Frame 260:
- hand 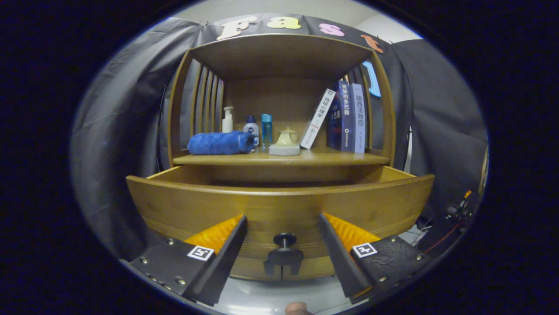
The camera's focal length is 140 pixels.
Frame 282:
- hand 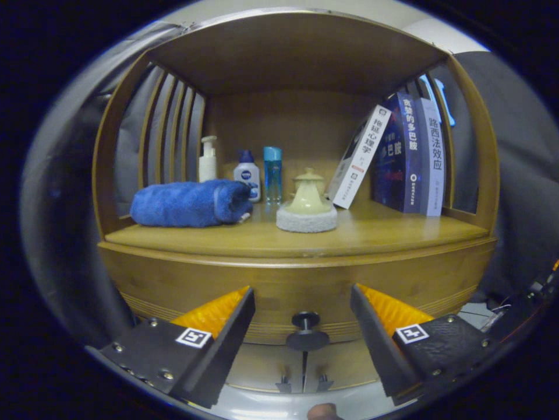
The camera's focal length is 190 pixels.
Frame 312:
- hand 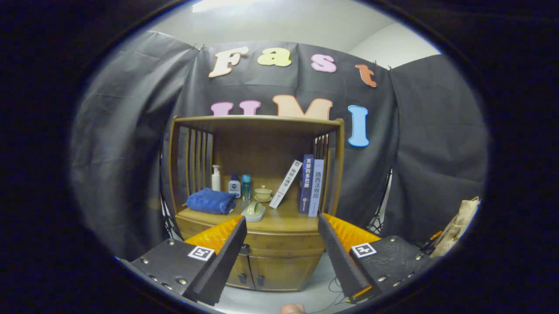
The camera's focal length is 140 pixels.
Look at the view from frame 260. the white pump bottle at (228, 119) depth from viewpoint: 51cm.
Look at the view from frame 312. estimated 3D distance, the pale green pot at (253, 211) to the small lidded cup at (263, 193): 18cm.
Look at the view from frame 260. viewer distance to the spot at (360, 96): 34cm.
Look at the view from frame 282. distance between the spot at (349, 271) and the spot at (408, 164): 25cm.
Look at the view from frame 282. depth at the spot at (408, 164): 27cm.
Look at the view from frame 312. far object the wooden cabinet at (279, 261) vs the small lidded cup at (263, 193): The small lidded cup.
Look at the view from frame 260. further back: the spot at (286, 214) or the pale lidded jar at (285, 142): The pale lidded jar at (285, 142).
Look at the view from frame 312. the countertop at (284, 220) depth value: 48cm.
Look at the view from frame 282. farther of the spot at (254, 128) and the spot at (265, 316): The spot at (254, 128).
